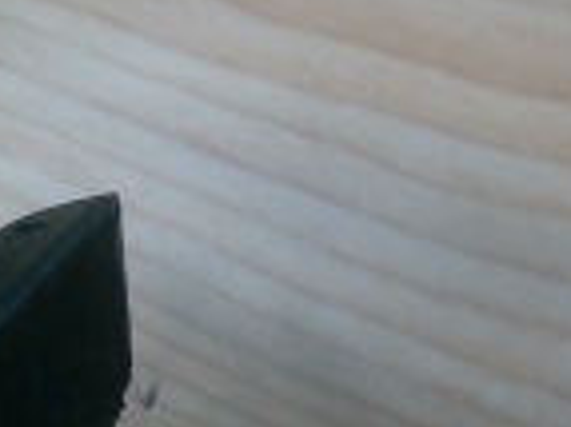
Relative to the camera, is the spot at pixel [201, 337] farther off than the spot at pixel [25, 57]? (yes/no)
no

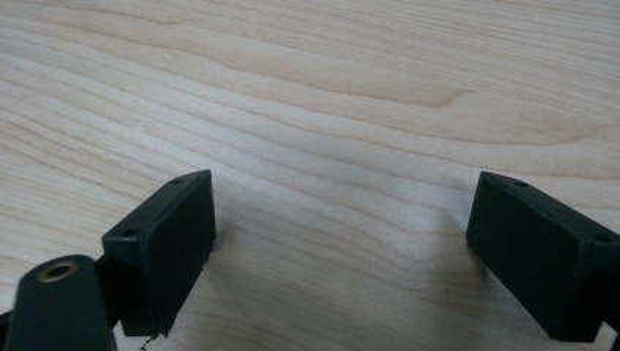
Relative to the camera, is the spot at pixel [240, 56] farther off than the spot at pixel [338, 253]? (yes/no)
yes

